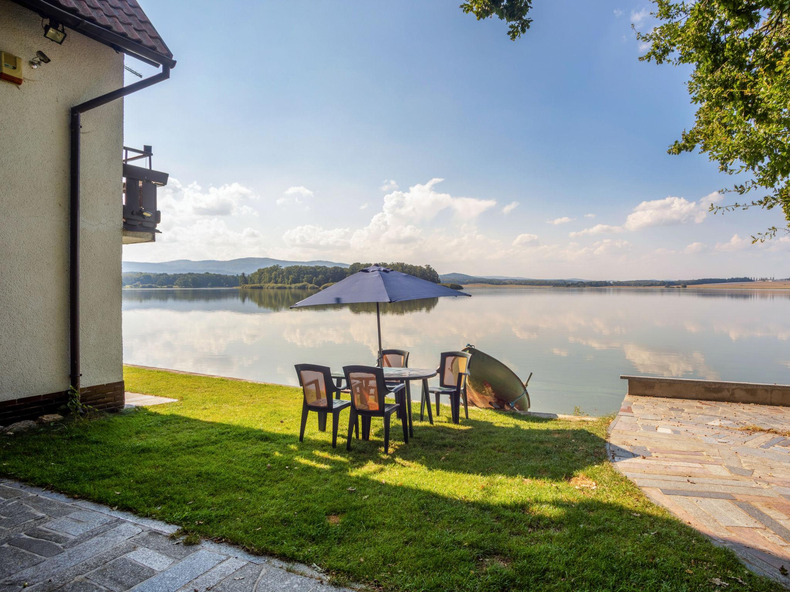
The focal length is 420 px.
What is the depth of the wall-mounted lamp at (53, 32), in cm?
472.7
